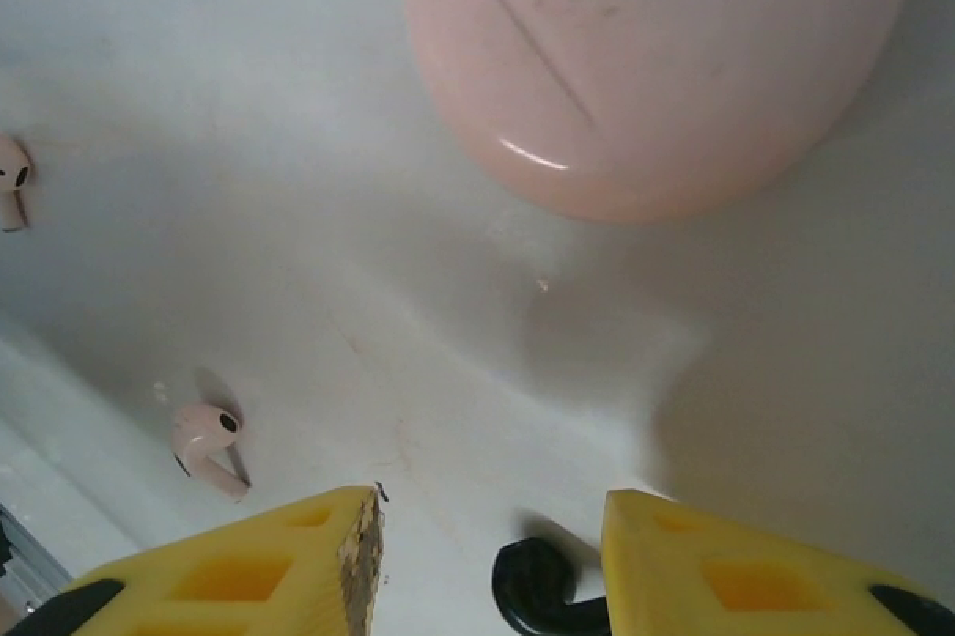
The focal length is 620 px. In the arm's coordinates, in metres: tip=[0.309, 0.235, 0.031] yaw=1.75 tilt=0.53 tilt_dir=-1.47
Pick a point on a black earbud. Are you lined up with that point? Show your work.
Black earbud: pixel (534, 576)
Spot straight below the gripper: (543, 450)
Offset right in the picture ≈ 0.002 m
Offset up in the picture ≈ -0.024 m
Picture right, in the arm's axes = (cos(yaw), sin(yaw)) = (cos(1.75), sin(1.75)) = (-0.178, 0.984)
Picture up, in the arm's axes = (-sin(yaw), cos(yaw)) = (-0.984, -0.178)
Move = offset right * picture right + offset up * picture up = 0.002 * (-0.178, 0.984) + (-0.024) * (-0.984, -0.178) = (0.023, 0.006) m
New position = tip + move = (0.309, 0.235) + (0.023, 0.006) = (0.332, 0.241) m
Length of the move = sqrt(0.023^2 + 0.006^2) = 0.024 m
Lined up (within 0.02 m)? 0.024 >= 0.02, so no
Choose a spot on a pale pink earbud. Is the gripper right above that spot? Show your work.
Pale pink earbud: pixel (205, 428)
Spot straight below the gripper: (543, 450)
Offset right in the picture ≈ -0.090 m
Offset up in the picture ≈ -0.026 m, after correcting for the viewing angle (in raw pixels, the point is above the landing spot)
Picture right, in the arm's axes = (cos(yaw), sin(yaw)) = (cos(1.75), sin(1.75)) = (-0.178, 0.984)
Picture up, in the arm's axes = (-sin(yaw), cos(yaw)) = (-0.984, -0.178)
Move = offset right * picture right + offset up * picture up = -0.090 * (-0.178, 0.984) + (-0.026) * (-0.984, -0.178) = (0.042, -0.084) m
New position = tip + move = (0.309, 0.235) + (0.042, -0.084) = (0.351, 0.151) m
Length of the move = sqrt(0.042^2 + (-0.084)^2) = 0.094 m
Lined up (within 0.02 m)? 0.094 >= 0.02, so no
